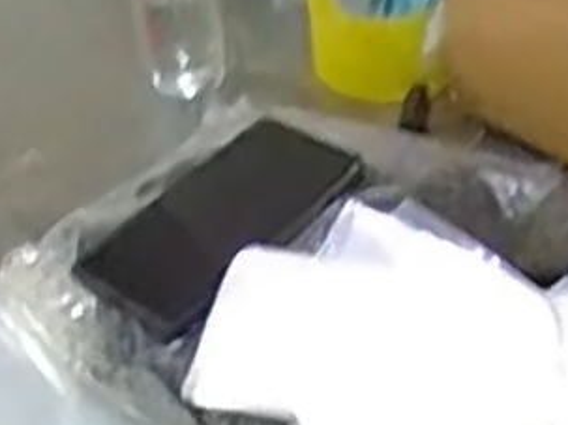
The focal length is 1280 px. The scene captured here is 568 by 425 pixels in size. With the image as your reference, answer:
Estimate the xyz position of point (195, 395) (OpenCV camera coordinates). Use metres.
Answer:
(-0.040, 0.083, 0.585)

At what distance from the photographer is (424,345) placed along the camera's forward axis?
0.586 meters

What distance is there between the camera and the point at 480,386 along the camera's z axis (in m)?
0.589

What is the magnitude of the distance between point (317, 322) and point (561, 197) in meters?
0.273

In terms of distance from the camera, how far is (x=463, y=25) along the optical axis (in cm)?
87.9

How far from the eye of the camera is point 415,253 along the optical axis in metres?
0.582

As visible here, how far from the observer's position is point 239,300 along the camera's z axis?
0.582 meters

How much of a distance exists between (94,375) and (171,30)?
364mm

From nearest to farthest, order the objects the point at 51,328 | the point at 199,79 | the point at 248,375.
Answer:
the point at 248,375 < the point at 51,328 < the point at 199,79

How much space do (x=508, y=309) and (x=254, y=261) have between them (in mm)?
118

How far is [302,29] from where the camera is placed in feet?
3.228

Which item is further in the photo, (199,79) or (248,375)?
(199,79)

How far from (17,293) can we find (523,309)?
27.6 cm

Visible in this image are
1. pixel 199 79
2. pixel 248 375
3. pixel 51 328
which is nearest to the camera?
pixel 248 375

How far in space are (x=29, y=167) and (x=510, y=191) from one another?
13.34 inches

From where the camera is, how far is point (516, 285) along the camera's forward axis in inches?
23.37

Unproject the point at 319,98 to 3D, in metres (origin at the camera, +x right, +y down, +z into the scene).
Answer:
(0.026, -0.083, 0.931)

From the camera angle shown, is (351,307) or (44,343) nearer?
(351,307)

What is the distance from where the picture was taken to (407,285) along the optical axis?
582mm

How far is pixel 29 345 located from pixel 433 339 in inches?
8.97

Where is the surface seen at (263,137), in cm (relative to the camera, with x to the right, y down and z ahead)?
(-1.2, -4.3, 73.4)

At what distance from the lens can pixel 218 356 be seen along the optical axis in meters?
0.580
